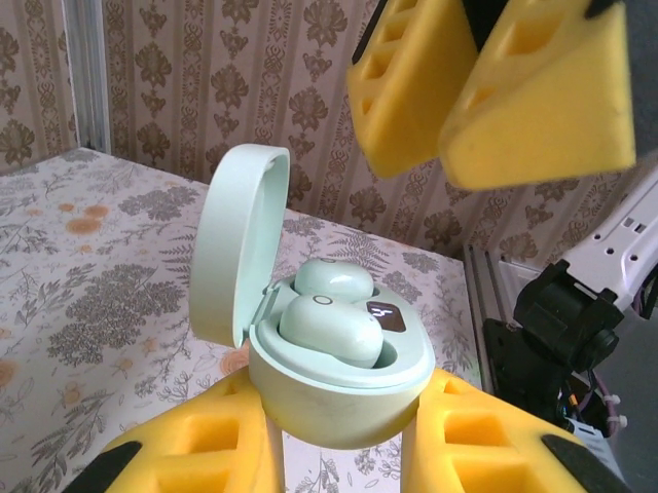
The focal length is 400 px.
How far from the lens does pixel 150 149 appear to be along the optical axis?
0.768 meters

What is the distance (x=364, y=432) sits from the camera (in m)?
0.072

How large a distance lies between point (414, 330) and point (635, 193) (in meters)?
0.374

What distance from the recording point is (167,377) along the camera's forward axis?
0.365 m

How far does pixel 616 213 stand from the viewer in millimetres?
362

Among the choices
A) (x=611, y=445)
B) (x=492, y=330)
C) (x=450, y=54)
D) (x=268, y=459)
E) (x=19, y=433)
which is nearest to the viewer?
(x=268, y=459)

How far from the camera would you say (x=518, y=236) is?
2.295ft

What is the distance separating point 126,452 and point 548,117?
95 mm

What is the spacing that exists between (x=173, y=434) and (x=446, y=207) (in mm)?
682

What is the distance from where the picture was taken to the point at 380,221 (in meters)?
0.738

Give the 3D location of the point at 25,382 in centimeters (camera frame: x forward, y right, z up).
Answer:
(33.0, -25.6, -11.3)

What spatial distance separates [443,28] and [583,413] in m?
0.487

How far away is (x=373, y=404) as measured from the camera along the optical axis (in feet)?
0.227

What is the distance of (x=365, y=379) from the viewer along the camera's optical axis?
0.070 m

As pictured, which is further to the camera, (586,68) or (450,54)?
(450,54)

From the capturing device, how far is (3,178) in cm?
57.6

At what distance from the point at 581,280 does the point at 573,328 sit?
0.146 ft

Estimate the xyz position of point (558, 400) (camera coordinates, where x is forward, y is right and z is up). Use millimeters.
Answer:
(437, 249, -169)

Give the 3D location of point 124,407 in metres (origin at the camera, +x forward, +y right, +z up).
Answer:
(0.333, -0.174, -0.134)

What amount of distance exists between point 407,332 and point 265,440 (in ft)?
0.125

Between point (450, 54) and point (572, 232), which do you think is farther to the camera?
point (572, 232)

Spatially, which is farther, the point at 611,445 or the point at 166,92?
the point at 166,92

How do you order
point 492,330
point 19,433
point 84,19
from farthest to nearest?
point 84,19, point 492,330, point 19,433
